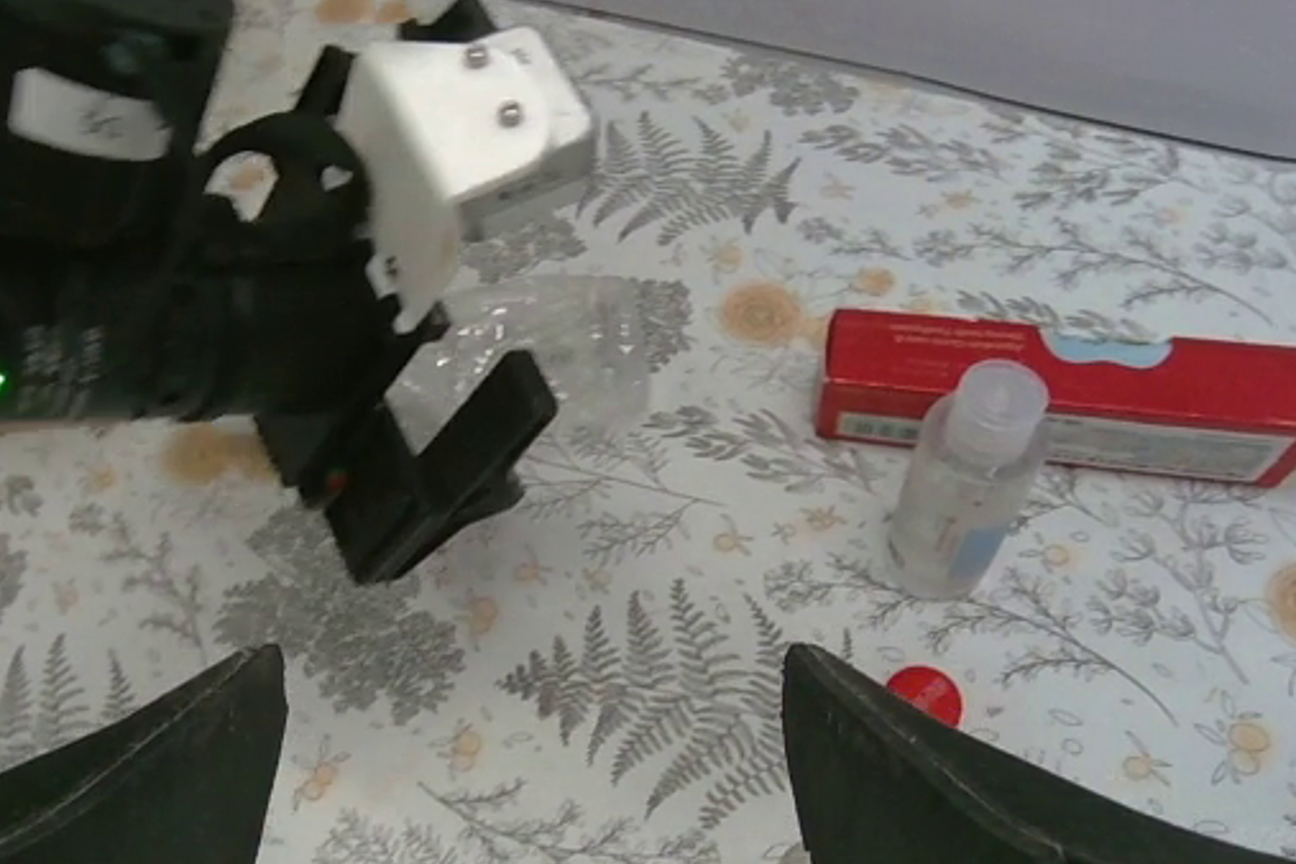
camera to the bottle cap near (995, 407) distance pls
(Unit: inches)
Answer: About 12.4 in
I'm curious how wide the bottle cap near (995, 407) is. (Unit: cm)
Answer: About 2.7 cm
